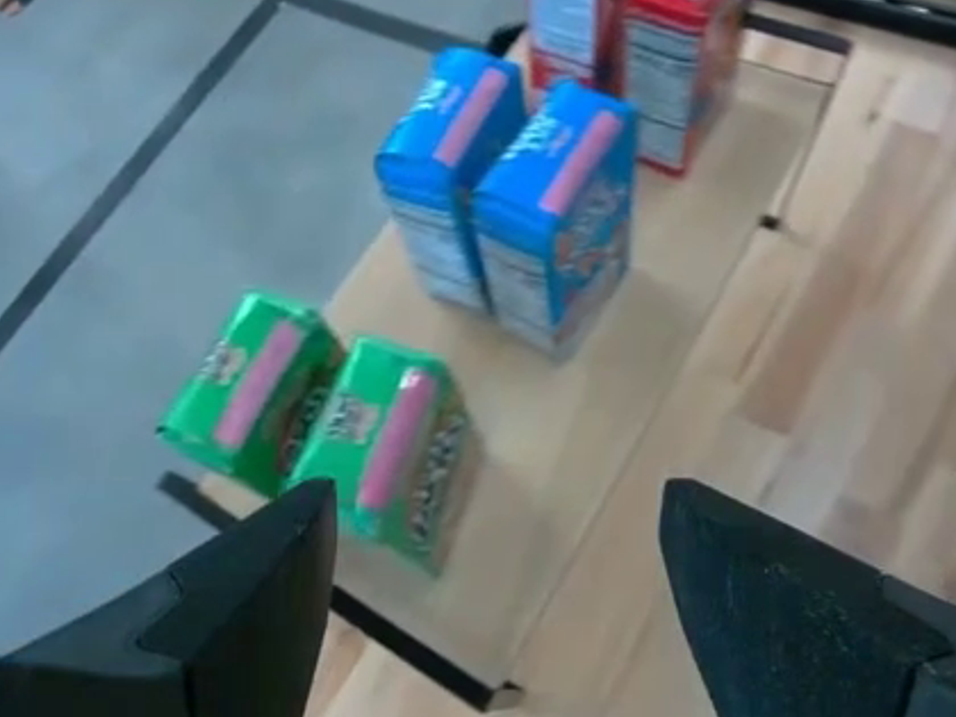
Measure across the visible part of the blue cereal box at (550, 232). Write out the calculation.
True size ~ 12.2 cm
Edge pixels: (498, 319), (626, 106)
Size in the image = sqrt((626 - 498)**2 + (319 - 106)**2) = 249 px
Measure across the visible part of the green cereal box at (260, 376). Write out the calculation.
True size ~ 7.4 cm
Edge pixels: (213, 470), (298, 304)
Size in the image = sqrt((298 - 213)**2 + (470 - 304)**2) = 186 px
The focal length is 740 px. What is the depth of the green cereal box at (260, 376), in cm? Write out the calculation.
Distance from the camera = focal length * true size / size in the image = 740 * 7.4 / 186 = 29.4 cm
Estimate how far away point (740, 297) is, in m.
0.557
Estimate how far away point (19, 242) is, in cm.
190.5
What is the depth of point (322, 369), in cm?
32.2
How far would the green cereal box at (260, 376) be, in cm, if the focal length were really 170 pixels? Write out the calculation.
Distance from the camera = focal length * true size / size in the image = 170 * 7.4 / 186 = 6.8 cm
